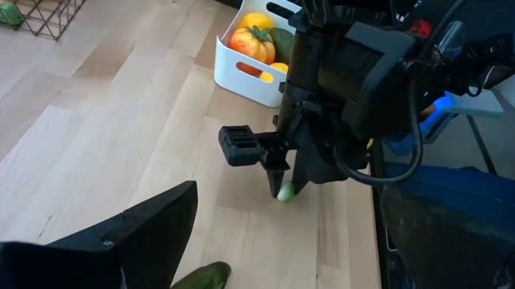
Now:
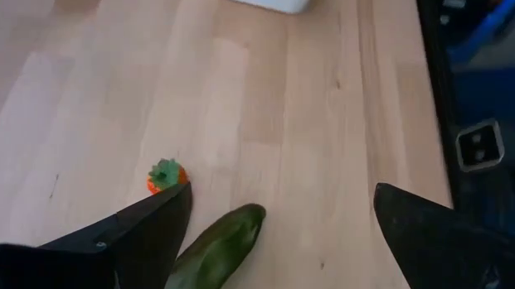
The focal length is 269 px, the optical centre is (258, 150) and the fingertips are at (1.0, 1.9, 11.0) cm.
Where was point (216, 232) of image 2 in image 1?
[189, 283]
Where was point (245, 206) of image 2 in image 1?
[215, 263]
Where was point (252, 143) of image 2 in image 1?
[226, 209]
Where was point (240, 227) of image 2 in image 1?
[209, 281]
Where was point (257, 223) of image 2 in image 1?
[223, 280]
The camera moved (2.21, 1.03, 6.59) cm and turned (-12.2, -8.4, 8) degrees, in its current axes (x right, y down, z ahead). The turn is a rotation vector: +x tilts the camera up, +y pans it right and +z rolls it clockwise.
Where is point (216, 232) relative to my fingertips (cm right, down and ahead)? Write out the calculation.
In image 1: (189, 283)
Lens distortion: small
With the camera's turn undone = (189, 283) rotated by (12.2, 8.4, -8) degrees = (247, 220)
Disparity in x = 247 − 216 = 31 px
Pixels from centre = 247 − 258 = -11 px
Depth = (focal length × move right − pixels from centre × move ahead) ÷ disparity = (269 × 2.21 − (-11) × 6.59) ÷ 31 = (594.49 − (-72.49)) ÷ 31 = 666.98 ÷ 31 = 21.5 cm
Right of the camera = (x − centre x) × depth ÷ focal length = (216 − 258) × 21.5 ÷ 269 = -3.4 cm
Down from the camera = (y − centre y) × depth ÷ focal length = (232 − 150) × 21.5 ÷ 269 = 6.6 cm
From the fingertips = (right, down, depth) − fingertips = (-3.4, 6.6, 21.5) − (1.0, 1.9, 11.0) = (-4.4, 4.7, 10.5) cm
Between the fingers? no
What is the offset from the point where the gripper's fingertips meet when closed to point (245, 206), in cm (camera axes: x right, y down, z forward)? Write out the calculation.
In image 1: (215, 263)
Lens distortion: small
With the camera's turn undone = (215, 263) rotated by (12.2, 8.4, -8) degrees = (267, 202)
Disparity in x = 267 − 245 = 22 px
Pixels from centre = 267 − 258 = 9 px
Depth = (focal length × move right − pixels from centre × move ahead) ÷ disparity = (269 × 2.21 − 9 × 6.59) ÷ 22 = (594.49 − 59.31) ÷ 22 = 535.18 ÷ 22 = 24.3 cm
Right of the camera = (x − centre x) × depth ÷ focal length = (245 − 258) × 24.3 ÷ 269 = -1.2 cm
Down from the camera = (y − centre y) × depth ÷ focal length = (206 − 150) × 24.3 ÷ 269 = 5.1 cm
From the fingertips = (right, down, depth) − fingertips = (-1.2, 5.1, 24.3) − (1.0, 1.9, 11.0) = (-2.2, 3.2, 13.3) cm
Between the fingers? no
